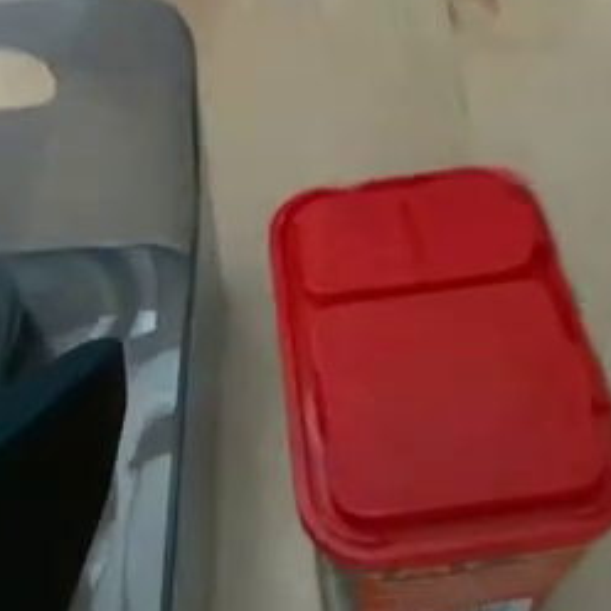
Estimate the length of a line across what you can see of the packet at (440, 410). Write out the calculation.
Actual size ≈ 4.6 cm
Edges: (288, 437), (606, 382)
Size in the image = sqrt((606 - 288)^2 + (437 - 382)^2) = 323 px
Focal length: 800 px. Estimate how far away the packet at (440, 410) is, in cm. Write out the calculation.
Depth = focal length * actual size / size in the image = 800 * 4.6 / 323 = 11.4 cm
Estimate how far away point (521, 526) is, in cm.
10.5
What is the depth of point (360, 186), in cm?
13.8
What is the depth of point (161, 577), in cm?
17.8
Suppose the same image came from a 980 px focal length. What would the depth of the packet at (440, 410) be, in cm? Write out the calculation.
Depth = focal length * actual size / size in the image = 980 * 4.6 / 323 = 14.0 cm
